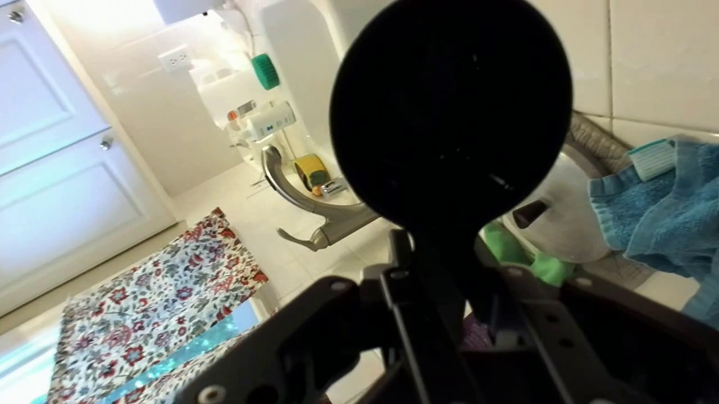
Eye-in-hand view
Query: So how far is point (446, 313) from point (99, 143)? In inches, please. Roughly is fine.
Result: I'd say 74 inches.
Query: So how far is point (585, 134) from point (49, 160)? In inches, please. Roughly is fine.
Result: I'd say 74 inches.
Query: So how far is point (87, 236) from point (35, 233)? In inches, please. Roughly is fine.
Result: I'd say 7 inches.
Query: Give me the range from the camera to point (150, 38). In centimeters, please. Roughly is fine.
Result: It's 175 centimeters away.
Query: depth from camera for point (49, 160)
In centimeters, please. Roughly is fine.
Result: Roughly 161 centimeters from the viewpoint.
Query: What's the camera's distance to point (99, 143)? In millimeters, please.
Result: I'd say 1646 millimeters.
